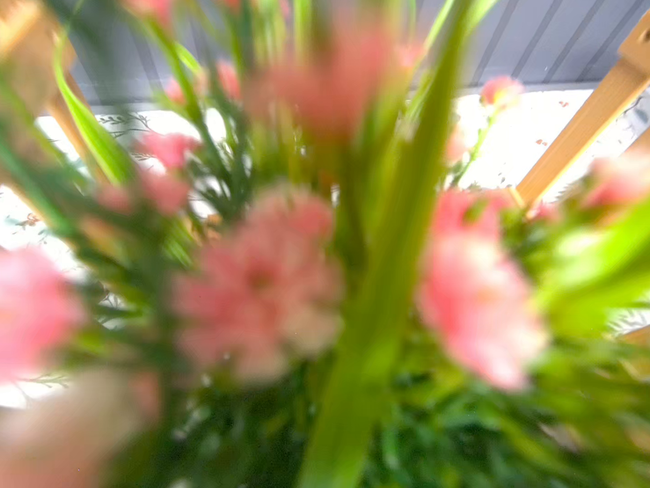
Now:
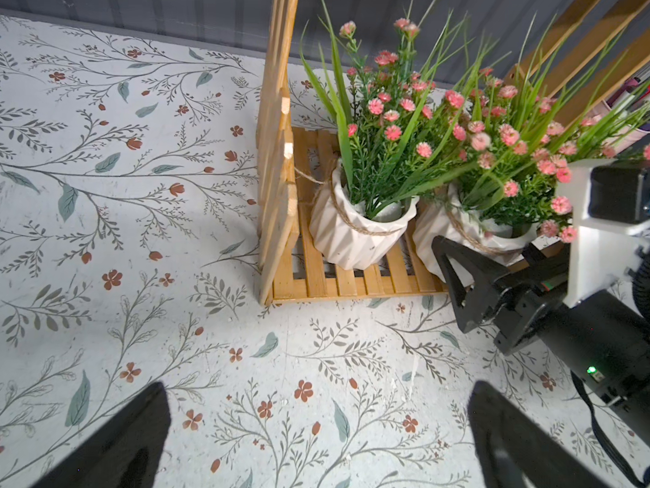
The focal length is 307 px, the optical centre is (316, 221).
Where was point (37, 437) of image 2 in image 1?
out of view
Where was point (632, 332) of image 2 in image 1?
moved
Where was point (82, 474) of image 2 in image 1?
on the gripper
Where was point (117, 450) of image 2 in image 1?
on the gripper
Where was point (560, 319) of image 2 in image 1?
out of view
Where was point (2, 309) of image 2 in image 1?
out of view
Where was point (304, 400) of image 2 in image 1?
out of view
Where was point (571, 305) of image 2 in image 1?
out of view
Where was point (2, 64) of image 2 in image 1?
out of view
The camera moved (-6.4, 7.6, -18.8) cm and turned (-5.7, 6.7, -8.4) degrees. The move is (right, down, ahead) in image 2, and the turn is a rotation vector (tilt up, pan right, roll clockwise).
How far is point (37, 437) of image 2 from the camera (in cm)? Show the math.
In image 1: out of view, so can't triangulate
Depth by eye: about 21.9 cm
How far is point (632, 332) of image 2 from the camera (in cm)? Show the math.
In image 1: it moved, so can't triangulate
Depth by eye: about 20.6 cm
